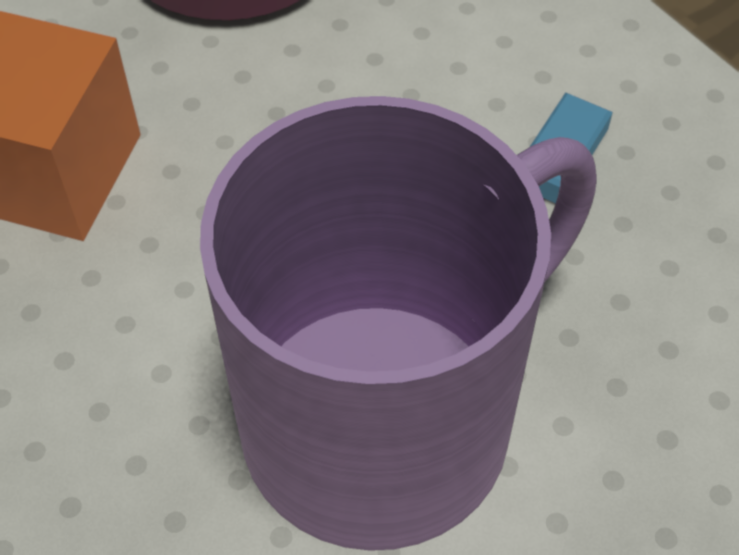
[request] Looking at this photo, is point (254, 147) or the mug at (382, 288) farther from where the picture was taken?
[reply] mug at (382, 288)
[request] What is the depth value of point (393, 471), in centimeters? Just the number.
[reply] 29.2
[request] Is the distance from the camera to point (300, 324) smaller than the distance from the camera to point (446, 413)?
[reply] No.
